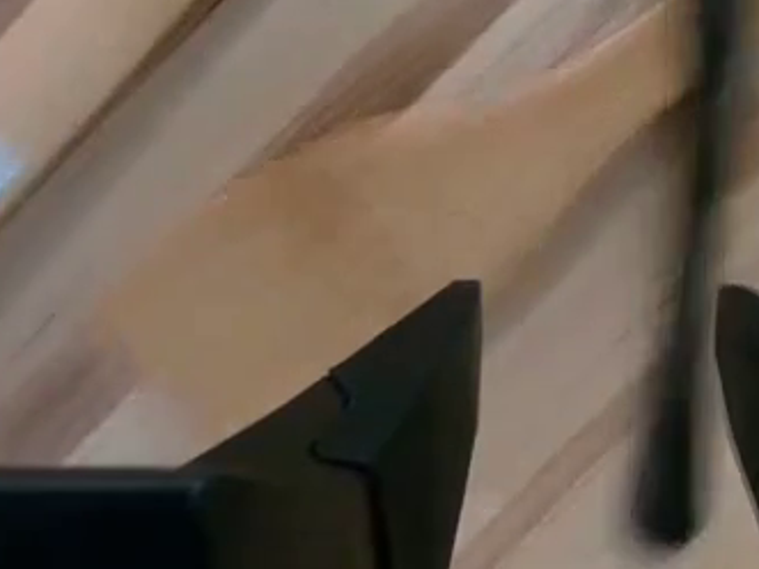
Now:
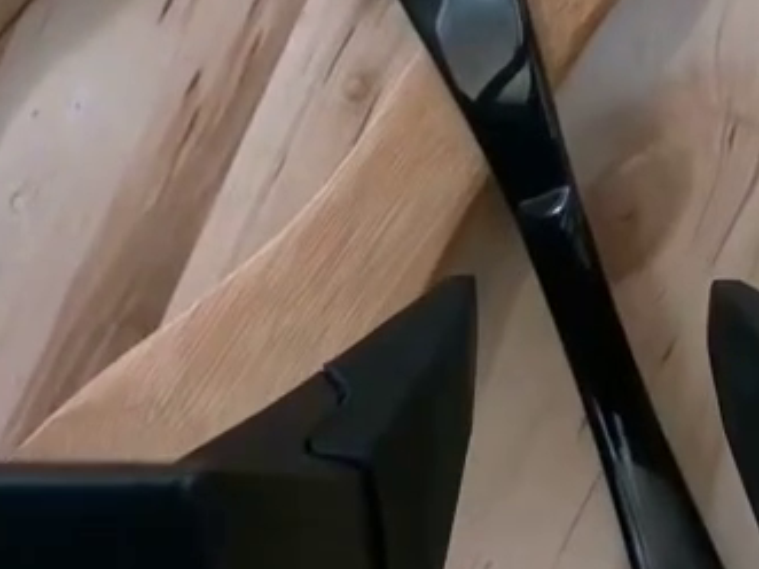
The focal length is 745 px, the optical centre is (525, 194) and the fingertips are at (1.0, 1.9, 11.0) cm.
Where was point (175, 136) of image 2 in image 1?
out of view
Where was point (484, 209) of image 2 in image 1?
[658, 123]
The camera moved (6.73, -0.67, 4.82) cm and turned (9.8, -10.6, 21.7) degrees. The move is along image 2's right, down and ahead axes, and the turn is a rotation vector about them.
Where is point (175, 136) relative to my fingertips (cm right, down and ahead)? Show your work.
Same point in image 1: out of view, so can't triangulate
Estimated depth ~ 12.9 cm
Right of the camera = (x - centre x) * depth / focal length = (175 - 525) * 12.9 / 745 = -6.1 cm
Down from the camera = (y - centre y) * depth / focal length = (136 - 194) * 12.9 / 745 = -1.0 cm
Offset = (right, down, depth) - fingertips = (-6.1, -1.0, 12.9) - (1.0, 1.9, 11.0) = (-7.1, -2.9, 1.9) cm
Between the fingers? no
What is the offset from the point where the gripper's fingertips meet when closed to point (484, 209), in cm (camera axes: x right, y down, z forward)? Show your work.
Same point in image 1: (658, 123)
Lens distortion: small
Without the rotation = (658, 123) rotated by (-9.8, 10.6, -21.7) degrees = (788, 175)
Shift in x = 788 - 484 = 304 px
Pixels from centre = 788 - 525 = 263 px
Depth = (focal length * move right - pixels from centre * move ahead) / shift = (745 * 6.73 - 263 * 4.82) / 304 = (5013.85 - 1267.66) / 304 = 3746.19 / 304 = 12.3 cm
Right of the camera = (x - centre x) * depth / focal length = (484 - 525) * 12.3 / 745 = -0.7 cm
Down from the camera = (y - centre y) * depth / focal length = (209 - 194) * 12.3 / 745 = 0.2 cm
Offset = (right, down, depth) - fingertips = (-0.7, 0.2, 12.3) - (1.0, 1.9, 11.0) = (-1.7, -1.7, 1.3) cm
Between the fingers? no
